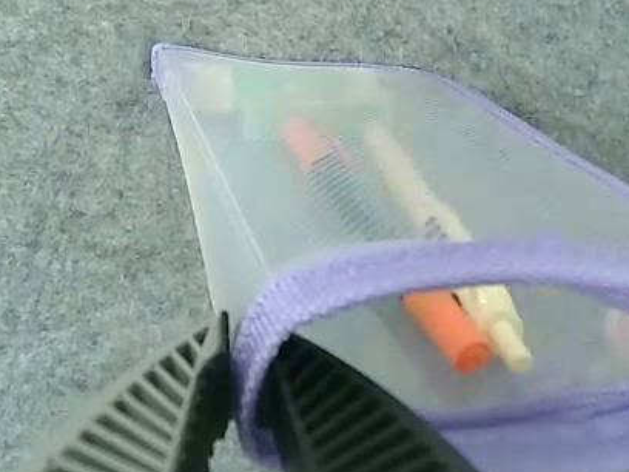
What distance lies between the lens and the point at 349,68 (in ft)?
1.029

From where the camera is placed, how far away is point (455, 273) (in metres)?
0.111

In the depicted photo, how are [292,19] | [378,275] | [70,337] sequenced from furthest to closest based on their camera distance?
1. [292,19]
2. [70,337]
3. [378,275]

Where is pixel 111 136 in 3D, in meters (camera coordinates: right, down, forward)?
(-0.085, -0.042, 0.289)

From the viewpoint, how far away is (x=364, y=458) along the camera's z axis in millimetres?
94

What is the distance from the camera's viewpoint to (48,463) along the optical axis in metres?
0.090

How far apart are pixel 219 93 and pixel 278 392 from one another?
0.191 m

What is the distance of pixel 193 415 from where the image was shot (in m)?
0.101

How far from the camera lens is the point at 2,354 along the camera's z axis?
270mm

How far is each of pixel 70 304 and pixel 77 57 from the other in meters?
0.104

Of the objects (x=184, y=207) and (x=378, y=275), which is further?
(x=184, y=207)

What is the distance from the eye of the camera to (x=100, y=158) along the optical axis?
287 mm

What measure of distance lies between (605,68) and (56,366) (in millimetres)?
282

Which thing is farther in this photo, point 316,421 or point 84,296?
point 84,296

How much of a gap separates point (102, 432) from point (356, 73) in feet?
0.799

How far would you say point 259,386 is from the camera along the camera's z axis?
119 mm

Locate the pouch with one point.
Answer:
[413, 190]

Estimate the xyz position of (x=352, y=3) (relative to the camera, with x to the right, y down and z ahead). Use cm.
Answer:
(1.7, -10.6, 31.8)
